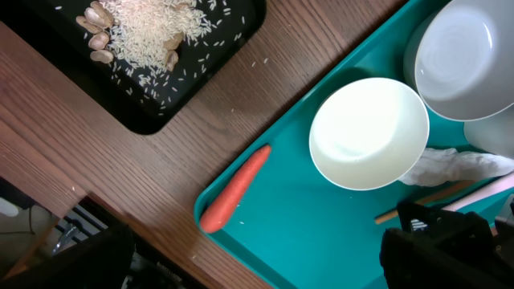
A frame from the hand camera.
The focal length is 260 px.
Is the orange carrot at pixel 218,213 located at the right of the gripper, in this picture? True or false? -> false
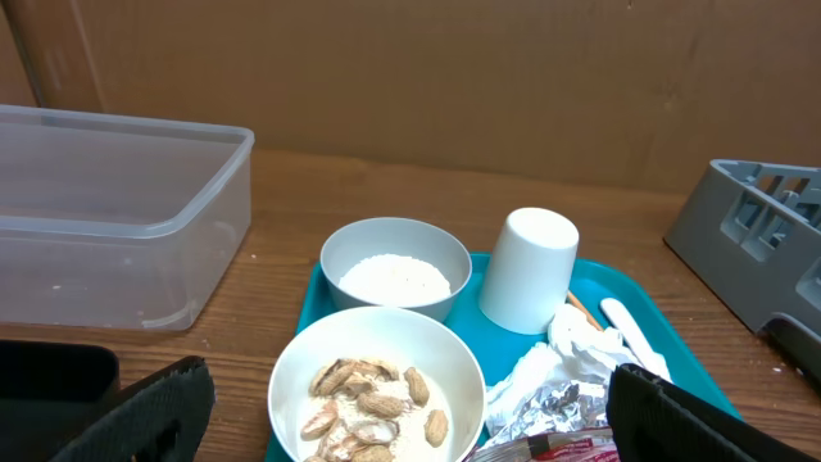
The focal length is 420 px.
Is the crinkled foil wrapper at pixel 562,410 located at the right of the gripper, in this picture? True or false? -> true
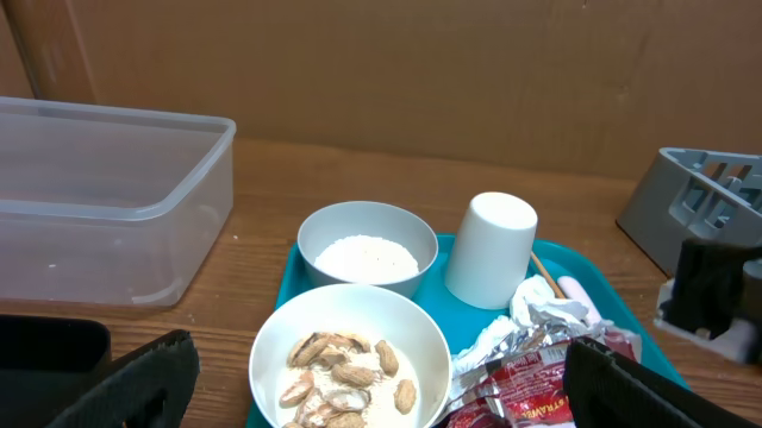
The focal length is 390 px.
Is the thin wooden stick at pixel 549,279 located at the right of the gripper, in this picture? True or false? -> true
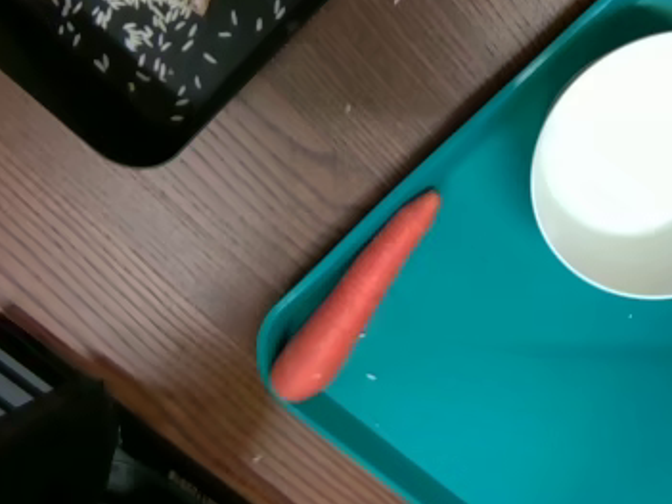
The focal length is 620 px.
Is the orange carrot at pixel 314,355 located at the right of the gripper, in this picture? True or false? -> false
